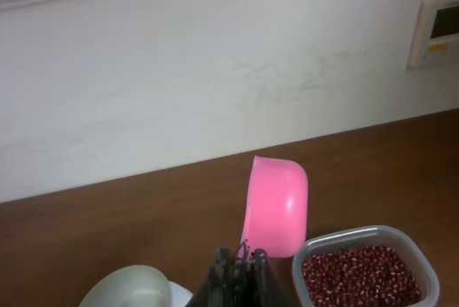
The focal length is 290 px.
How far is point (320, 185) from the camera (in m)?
0.570
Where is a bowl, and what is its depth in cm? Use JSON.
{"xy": [357, 237], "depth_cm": 39.2}
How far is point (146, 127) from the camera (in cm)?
60.1
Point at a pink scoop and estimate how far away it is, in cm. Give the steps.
Pixel: (273, 233)
Edges: (270, 256), (284, 160)
Size in pixels = √((284 - 270)² + (256 - 160)²) = 97 px
Physical size ≈ 3.9 cm
Distance from the camera = focal length · physical size / size in pixels = 290 · 3.9 / 97 = 11.7 cm
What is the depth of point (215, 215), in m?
0.545
